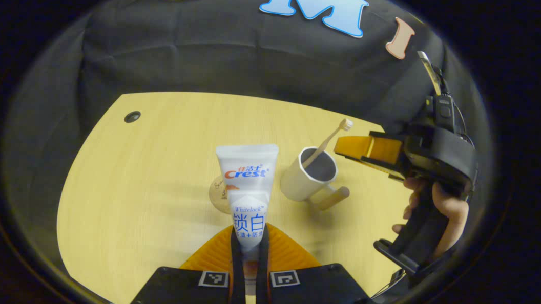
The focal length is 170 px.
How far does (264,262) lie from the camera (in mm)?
79

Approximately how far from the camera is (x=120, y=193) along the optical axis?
0.246 meters

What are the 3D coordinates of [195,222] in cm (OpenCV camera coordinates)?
(-14.5, 16.2, 27.1)

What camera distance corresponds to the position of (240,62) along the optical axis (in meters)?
0.610

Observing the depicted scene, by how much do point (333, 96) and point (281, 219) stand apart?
2.408 feet

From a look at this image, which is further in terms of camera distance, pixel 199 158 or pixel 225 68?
pixel 225 68

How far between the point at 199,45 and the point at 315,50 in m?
0.510

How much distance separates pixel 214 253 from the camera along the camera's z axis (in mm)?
83

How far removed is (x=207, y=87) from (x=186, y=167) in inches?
20.44

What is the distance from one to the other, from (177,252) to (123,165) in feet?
0.952

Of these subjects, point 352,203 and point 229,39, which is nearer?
point 352,203

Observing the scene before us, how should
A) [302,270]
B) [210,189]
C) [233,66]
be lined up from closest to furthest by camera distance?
[302,270], [210,189], [233,66]

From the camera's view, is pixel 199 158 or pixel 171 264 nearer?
pixel 171 264

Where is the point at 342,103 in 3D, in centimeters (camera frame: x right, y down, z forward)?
(40.4, -30.1, 80.3)

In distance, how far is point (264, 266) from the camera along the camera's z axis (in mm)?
75

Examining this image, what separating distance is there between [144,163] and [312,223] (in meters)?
0.450

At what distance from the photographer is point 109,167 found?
273mm

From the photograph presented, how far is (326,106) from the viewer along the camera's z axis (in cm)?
81.9

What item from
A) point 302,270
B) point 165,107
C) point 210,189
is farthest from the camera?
point 165,107

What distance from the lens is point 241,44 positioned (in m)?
0.541

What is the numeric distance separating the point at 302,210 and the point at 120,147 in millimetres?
539

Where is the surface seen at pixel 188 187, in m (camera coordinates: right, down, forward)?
(-0.180, 0.090, 0.319)

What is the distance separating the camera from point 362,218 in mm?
367
